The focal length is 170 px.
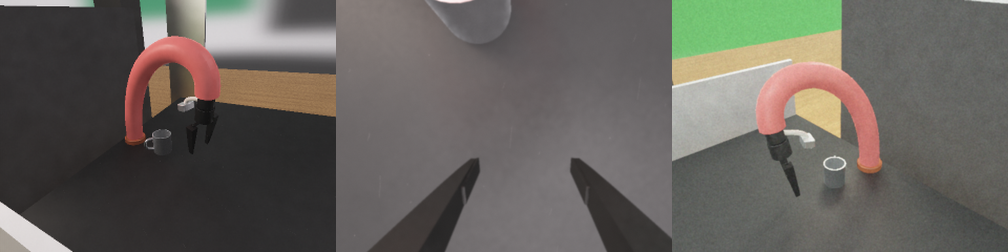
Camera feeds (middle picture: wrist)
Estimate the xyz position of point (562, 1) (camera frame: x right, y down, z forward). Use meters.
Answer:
(0.063, -0.135, 0.173)

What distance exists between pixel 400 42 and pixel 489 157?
156mm

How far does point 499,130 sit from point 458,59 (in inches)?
3.51

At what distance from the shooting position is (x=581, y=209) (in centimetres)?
20.2

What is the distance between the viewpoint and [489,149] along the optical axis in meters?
0.198

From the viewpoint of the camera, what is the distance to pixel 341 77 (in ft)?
0.644

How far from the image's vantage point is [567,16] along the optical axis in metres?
0.174

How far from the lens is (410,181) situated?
208mm

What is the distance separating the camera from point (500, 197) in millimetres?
205

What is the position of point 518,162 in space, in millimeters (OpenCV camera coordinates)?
(18, 41, 198)

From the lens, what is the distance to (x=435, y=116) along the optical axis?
0.196 metres

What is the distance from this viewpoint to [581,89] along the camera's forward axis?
0.184m

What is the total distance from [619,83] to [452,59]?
0.189 m

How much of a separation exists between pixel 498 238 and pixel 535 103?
0.547 feet

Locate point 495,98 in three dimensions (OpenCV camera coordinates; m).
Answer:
(-0.009, -0.031, 0.190)

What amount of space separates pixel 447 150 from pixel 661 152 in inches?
9.87

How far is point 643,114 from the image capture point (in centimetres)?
18.3
